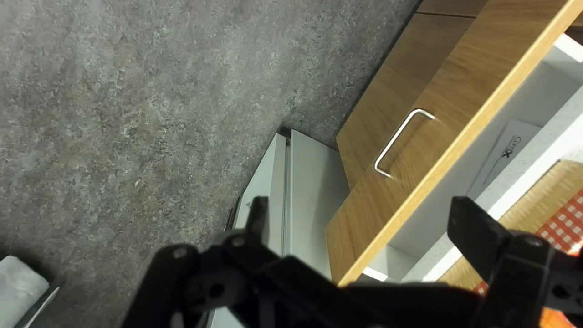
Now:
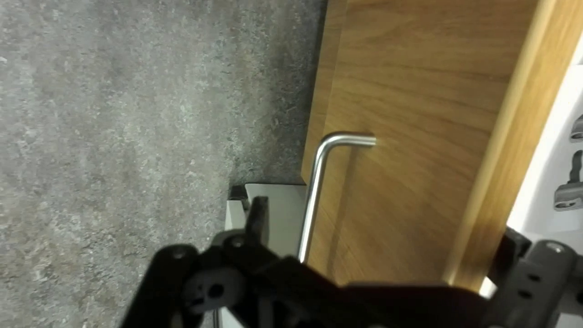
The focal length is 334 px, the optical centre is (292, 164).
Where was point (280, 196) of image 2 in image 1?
[313, 150]
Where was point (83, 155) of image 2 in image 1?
[191, 60]
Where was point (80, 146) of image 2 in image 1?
[192, 53]
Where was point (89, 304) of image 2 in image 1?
[147, 168]
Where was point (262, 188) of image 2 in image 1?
[303, 137]
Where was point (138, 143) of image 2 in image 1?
[231, 67]
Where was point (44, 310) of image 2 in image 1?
[117, 158]
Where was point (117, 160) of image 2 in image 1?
[212, 73]
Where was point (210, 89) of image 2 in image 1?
[298, 48]
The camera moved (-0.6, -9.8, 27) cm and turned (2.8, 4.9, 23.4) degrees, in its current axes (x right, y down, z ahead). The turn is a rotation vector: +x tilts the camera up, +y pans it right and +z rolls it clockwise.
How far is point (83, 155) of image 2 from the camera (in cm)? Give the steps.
Same point in image 1: (191, 60)
Lens distortion: small
With the camera's turn undone = (191, 60) rotated by (-2.8, -4.9, -23.4) degrees = (130, 129)
Parallax in x = 130 - 83 = 47 px
Pixels from centre = 130 - 292 = -162 px
Depth = (focal length * move right - pixels from centre * move ahead) / parallax = (334 * (-0.6) - (-162) * 27) / 47 = (-200.4 - (-4374)) / 47 = 4173.6 / 47 = 88.8 cm
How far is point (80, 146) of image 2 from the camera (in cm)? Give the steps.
Same point in image 1: (192, 53)
Lens distortion: small
With the camera's turn undone = (192, 53) rotated by (-2.8, -4.9, -23.4) degrees = (128, 122)
Parallax in x = 128 - 80 = 48 px
Pixels from centre = 128 - 292 = -164 px
Depth = (focal length * move right - pixels from centre * move ahead) / parallax = (334 * (-0.6) - (-164) * 27) / 48 = (-200.4 - (-4428)) / 48 = 4227.6 / 48 = 88.1 cm
